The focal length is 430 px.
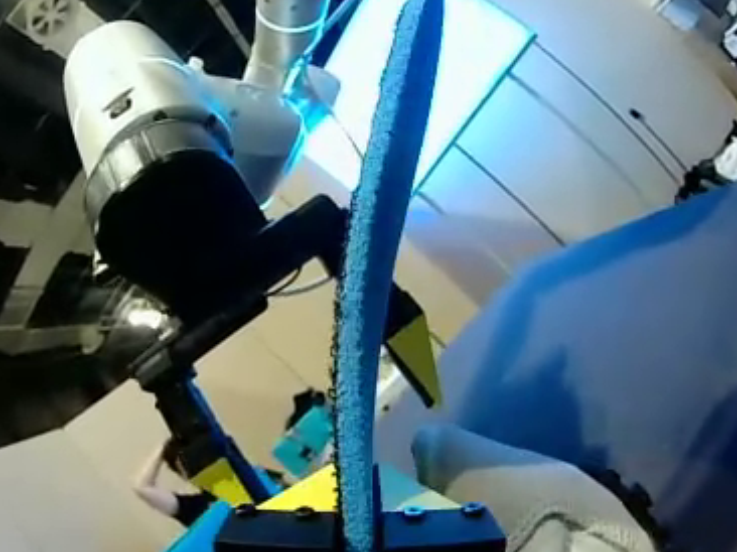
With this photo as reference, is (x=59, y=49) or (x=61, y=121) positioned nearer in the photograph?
(x=59, y=49)

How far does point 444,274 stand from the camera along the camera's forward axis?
2.181 metres

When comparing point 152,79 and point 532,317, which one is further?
point 532,317

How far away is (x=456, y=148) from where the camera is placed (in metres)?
2.111

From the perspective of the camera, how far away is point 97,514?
1.659 metres

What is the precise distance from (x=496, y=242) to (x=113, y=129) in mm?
2076

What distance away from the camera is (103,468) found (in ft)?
6.291

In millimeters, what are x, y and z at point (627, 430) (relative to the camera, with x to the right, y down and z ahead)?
(154, 89, 207)

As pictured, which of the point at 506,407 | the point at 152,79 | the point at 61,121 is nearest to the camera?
the point at 152,79

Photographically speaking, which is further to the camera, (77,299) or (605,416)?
(77,299)

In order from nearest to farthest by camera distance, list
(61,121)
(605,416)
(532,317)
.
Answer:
(605,416) < (532,317) < (61,121)

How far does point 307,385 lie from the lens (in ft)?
7.903

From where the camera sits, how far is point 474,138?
209.2 centimetres

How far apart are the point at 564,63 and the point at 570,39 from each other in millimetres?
176

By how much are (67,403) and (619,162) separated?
6.568m

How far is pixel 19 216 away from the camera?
3746 millimetres

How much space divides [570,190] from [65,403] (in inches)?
245.68

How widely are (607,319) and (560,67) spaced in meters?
2.207

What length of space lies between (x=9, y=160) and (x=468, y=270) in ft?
15.820

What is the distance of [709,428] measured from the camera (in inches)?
5.73

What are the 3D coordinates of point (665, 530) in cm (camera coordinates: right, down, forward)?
(12.8, 10.5, 12.4)

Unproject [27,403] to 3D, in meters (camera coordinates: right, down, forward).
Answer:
(-4.572, 1.630, 4.150)

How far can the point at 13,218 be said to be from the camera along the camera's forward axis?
3.679 m
